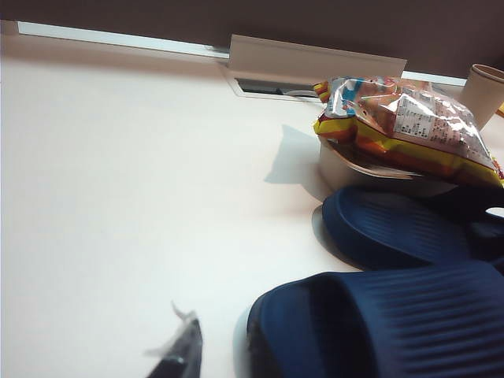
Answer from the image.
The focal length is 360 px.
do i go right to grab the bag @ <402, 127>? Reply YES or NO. YES.
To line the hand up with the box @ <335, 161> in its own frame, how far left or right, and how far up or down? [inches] Right 3.2 in / down 2.6 in.
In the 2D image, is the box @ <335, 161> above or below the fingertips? Above.
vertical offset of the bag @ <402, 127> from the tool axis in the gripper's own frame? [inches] Down 1.1 in.
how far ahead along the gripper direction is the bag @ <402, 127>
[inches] 9.7 in.
